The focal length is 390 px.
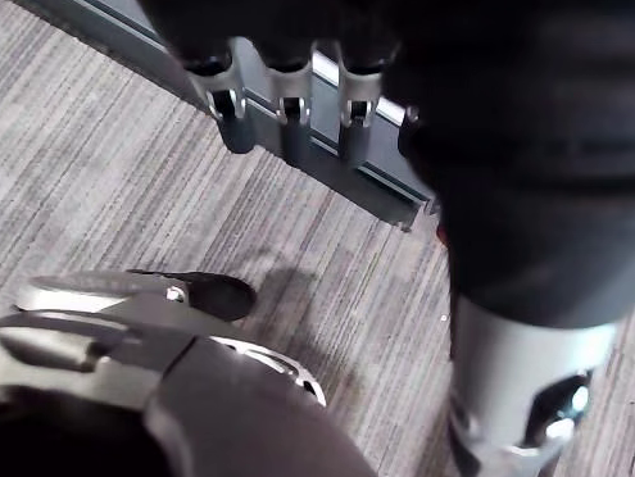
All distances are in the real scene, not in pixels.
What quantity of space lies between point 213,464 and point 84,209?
553 mm

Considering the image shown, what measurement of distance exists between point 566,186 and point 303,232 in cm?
55.7

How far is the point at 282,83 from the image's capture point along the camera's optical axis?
145mm

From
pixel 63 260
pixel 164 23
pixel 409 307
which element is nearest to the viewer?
pixel 164 23

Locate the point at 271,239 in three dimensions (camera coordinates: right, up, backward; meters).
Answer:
(-0.070, -0.001, -0.602)

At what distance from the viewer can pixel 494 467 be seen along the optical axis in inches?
3.87

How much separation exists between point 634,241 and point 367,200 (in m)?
0.578

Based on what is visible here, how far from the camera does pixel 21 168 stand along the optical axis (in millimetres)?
550

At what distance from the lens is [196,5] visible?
0.082 meters

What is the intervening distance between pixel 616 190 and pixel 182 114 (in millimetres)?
627

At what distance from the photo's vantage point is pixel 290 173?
62.4cm

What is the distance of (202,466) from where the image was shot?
98mm

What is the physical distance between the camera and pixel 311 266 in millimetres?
607

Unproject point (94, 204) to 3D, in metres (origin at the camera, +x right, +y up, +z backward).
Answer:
(-0.310, 0.047, -0.561)

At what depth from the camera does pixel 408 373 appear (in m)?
0.608

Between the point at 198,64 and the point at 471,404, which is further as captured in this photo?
the point at 198,64

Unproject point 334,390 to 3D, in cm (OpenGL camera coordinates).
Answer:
(2.6, -23.3, -58.3)

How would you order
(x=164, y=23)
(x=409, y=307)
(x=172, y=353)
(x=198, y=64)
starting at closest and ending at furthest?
1. (x=164, y=23)
2. (x=198, y=64)
3. (x=172, y=353)
4. (x=409, y=307)

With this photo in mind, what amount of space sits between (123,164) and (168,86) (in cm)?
13.7

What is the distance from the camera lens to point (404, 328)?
2.030 ft

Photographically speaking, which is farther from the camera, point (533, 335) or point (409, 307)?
point (409, 307)

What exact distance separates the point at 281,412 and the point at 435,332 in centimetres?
54.8

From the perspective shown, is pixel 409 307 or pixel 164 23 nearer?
pixel 164 23
